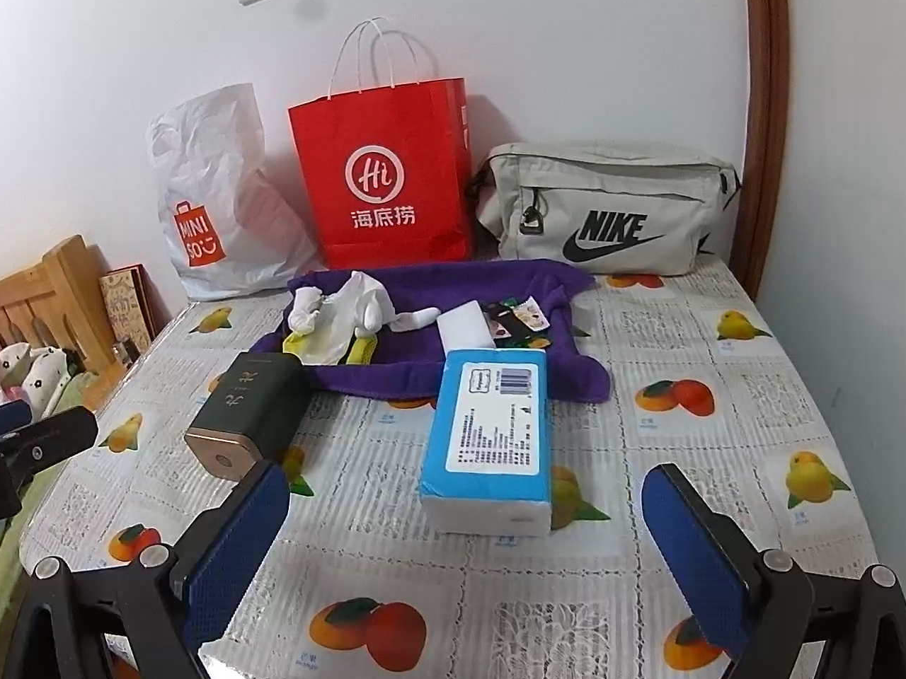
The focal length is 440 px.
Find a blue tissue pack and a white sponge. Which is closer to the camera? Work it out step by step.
Blue tissue pack: pixel (490, 435), depth ≈ 31.2 cm
White sponge: pixel (465, 322), depth ≈ 45.8 cm
Comparison: 31.2 < 45.8
Closer to the camera: blue tissue pack
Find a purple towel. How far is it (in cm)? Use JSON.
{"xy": [458, 279], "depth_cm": 57.8}
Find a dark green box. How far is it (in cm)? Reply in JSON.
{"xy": [253, 414], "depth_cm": 34.4}
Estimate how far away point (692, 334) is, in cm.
47.5
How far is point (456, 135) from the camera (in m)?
0.548
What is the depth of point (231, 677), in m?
0.208
